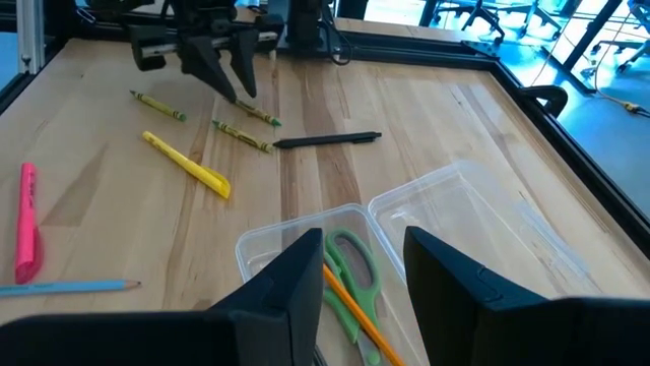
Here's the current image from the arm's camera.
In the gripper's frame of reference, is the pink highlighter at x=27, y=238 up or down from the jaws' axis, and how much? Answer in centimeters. down 8.1 centimeters
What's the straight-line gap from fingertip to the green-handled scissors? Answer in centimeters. 21.7 centimeters
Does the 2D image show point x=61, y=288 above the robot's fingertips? no
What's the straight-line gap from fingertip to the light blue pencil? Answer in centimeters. 25.1 centimeters
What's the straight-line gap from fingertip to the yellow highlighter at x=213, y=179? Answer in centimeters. 27.2 centimeters
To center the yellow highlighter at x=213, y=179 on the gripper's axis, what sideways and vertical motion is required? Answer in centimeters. left 13.3 centimeters; down 5.9 centimeters
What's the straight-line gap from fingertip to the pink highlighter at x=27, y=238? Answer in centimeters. 31.2 centimeters
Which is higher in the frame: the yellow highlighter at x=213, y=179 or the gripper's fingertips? the yellow highlighter at x=213, y=179
